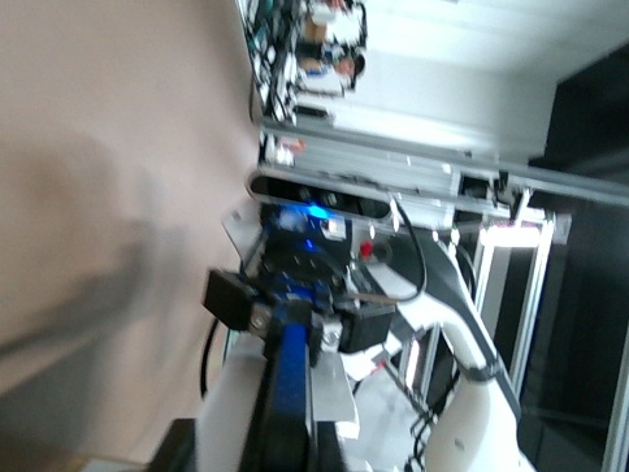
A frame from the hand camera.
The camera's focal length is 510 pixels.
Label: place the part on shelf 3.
Next, the distance between the point at (283, 368) and point (273, 203). (in cm)
Answer:
19.2 cm
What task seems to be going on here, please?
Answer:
No clear task; possibly robot setup or testing.
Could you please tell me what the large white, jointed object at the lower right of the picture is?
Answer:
It is a white robot arm with dark bands and cables.
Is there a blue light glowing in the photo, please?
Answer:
Yes, there is.
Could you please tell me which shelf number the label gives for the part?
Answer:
Shelf 3.
Tell me which of the point at (283, 368) and point (290, 269) sits nearer to the lens.
Answer:
the point at (283, 368)
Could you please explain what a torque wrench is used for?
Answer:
A torque wrench is used to tighten a bolt or nut to a set torque.
